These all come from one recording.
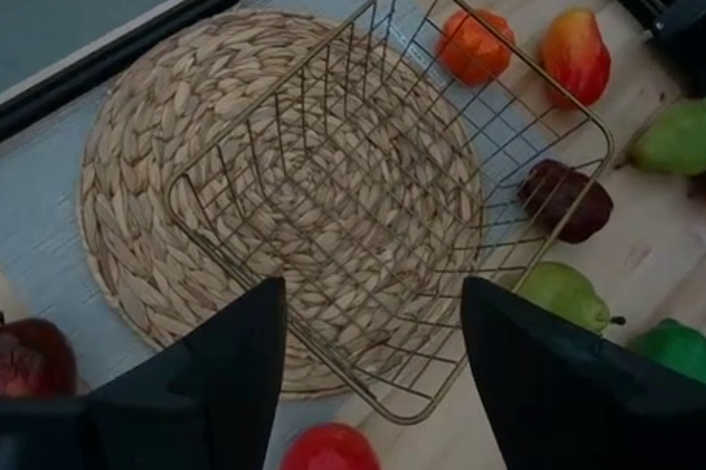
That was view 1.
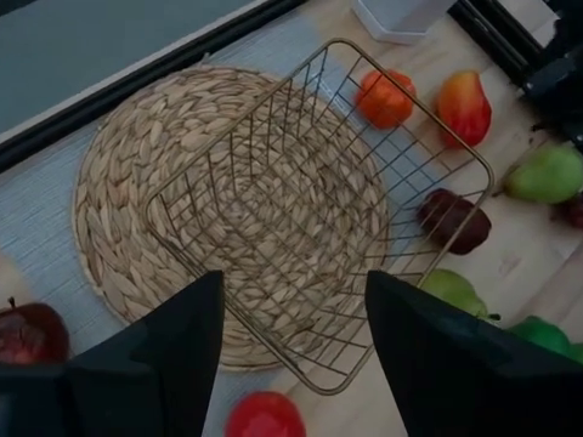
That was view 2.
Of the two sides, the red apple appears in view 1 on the left.
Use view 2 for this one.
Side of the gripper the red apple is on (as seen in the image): left
